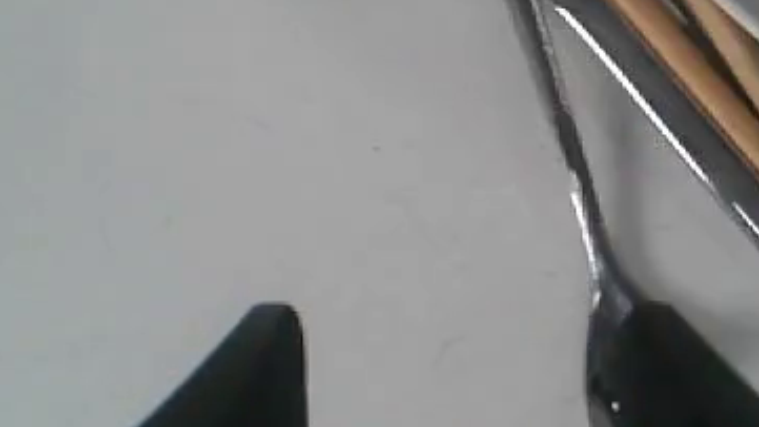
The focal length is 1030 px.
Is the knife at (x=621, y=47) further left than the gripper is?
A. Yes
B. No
B.
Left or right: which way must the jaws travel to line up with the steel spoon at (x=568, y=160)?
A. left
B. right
B.
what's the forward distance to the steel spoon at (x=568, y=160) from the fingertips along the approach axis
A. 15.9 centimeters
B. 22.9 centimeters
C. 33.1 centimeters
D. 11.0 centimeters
D.
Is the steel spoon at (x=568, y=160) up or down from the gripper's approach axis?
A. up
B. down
B.
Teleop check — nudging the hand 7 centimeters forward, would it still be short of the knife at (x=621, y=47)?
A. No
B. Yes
B.
